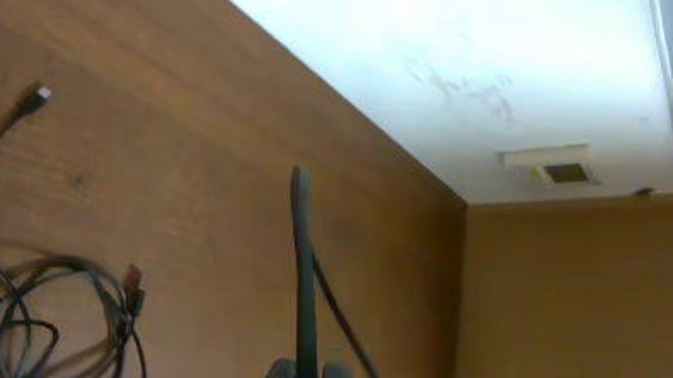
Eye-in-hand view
What distance separates the small plug at (38, 96) from the camera (inches)?

16 in

What distance separates the spot at (132, 298) from the camera (inches)?

18 in

What distance separates the knot at (36, 356) from the camera (inches)?

15 in

What distance separates the spot at (198, 53) from the camera (inches)?

21 in

What distance separates the spot at (605, 24) from the camera (inches)?

21 in

What distance separates the spot at (471, 368) from the camera (inches)?

40 in

Can you tell if the spot at (157, 147) is more than 34 in away from the camera? (yes/no)

no

